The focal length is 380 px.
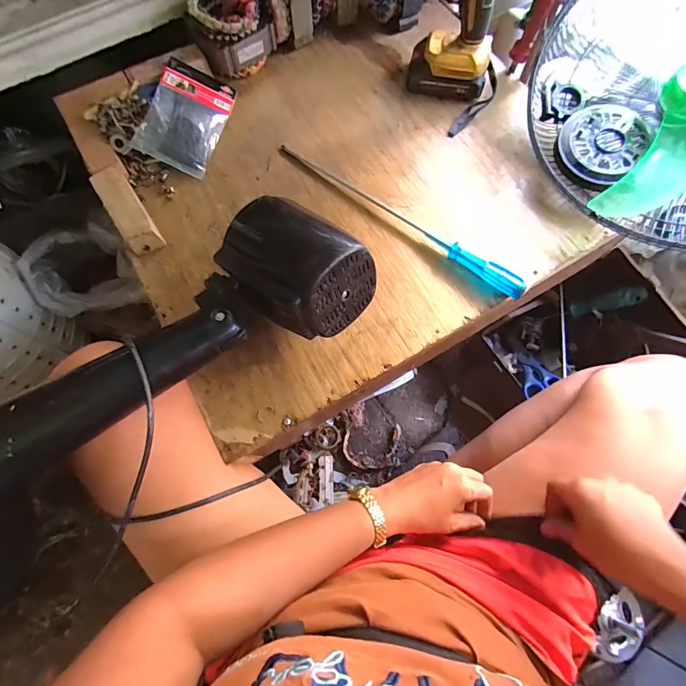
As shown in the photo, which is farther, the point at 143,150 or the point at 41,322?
the point at 41,322

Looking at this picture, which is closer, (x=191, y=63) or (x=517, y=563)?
(x=517, y=563)

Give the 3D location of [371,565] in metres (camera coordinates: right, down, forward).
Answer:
(0.028, 0.216, 0.365)

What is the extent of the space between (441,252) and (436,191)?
9.8cm

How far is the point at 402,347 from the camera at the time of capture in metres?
0.46

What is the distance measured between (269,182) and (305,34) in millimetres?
267

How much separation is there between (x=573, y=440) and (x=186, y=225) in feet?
1.81

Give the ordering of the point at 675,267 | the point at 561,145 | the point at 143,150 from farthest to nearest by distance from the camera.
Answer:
the point at 675,267
the point at 143,150
the point at 561,145

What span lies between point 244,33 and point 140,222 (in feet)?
1.04

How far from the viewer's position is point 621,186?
45.9 cm

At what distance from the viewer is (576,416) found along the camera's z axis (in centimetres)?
43.7

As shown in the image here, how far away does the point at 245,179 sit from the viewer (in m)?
0.54

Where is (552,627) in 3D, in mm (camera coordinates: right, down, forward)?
(211, 286, 378)

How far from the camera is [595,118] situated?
0.48m

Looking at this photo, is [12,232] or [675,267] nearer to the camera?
[675,267]

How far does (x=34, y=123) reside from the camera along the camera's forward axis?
632 mm

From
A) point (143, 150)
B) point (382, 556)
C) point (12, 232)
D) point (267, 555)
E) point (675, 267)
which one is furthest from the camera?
point (12, 232)

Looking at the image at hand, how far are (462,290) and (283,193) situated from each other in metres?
0.28

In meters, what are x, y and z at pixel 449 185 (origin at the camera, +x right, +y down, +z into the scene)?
(0.148, -0.219, 0.523)

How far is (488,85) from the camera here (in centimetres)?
56.4

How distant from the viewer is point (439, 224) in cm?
50.0

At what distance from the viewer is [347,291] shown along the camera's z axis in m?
0.37

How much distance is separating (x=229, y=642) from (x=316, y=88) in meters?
0.69
